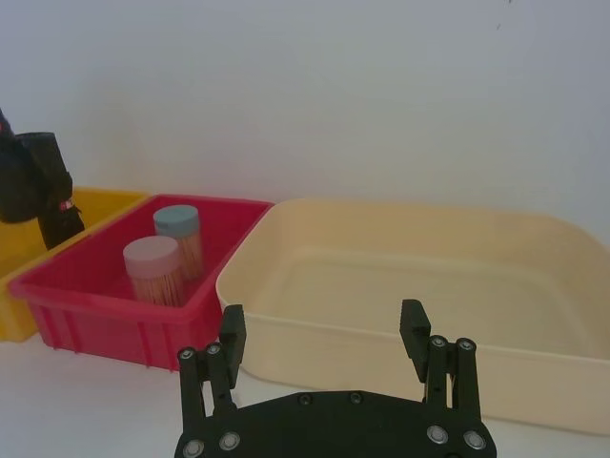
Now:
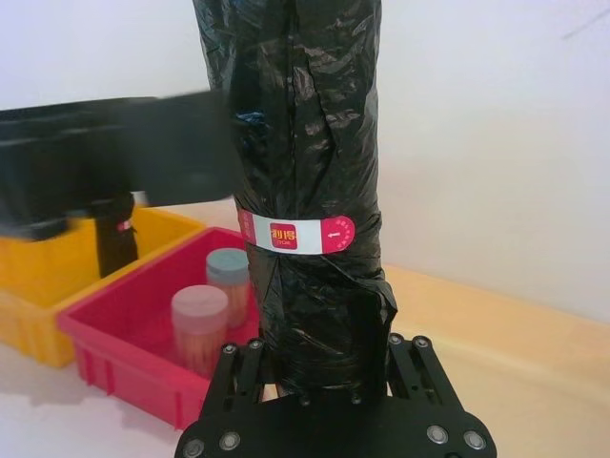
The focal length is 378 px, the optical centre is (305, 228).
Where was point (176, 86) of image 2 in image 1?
[94, 60]
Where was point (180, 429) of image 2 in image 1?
[152, 366]
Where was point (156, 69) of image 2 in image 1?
[69, 45]
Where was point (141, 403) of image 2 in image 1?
[110, 351]
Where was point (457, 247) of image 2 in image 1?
[389, 173]
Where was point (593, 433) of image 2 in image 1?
[519, 304]
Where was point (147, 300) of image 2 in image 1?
[101, 266]
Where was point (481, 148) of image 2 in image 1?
[394, 75]
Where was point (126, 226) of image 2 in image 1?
[68, 205]
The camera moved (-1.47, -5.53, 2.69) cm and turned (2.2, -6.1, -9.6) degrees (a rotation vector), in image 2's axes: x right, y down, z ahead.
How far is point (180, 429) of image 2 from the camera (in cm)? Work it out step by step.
Match in image 1: (152, 366)
Lens distortion: small
Without the rotation = (152, 366) rotated by (-2.2, 6.1, 9.6) degrees = (174, 353)
Shift in y = 353 - 429 = -76 px
Pixels from centre = 353 - 228 = 125 px
Depth = (focal length * move down - pixels from centre * move ahead) / shift = (378 * (-5.53) - 125 * 2.69) / (-76) = (-2090.34 - 336.25) / (-76) = -2426.59 / (-76) = 31.9 cm
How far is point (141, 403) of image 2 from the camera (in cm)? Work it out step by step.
Match in image 1: (110, 351)
Lens distortion: small
Without the rotation = (110, 351) rotated by (-2.2, 6.1, 9.6) degrees = (139, 331)
Shift in y = 331 - 403 = -72 px
Pixels from centre = 331 - 228 = 103 px
Depth = (focal length * move down - pixels from centre * move ahead) / shift = (378 * (-5.53) - 103 * 2.69) / (-72) = (-2090.34 - 277.07) / (-72) = -2367.41 / (-72) = 32.9 cm
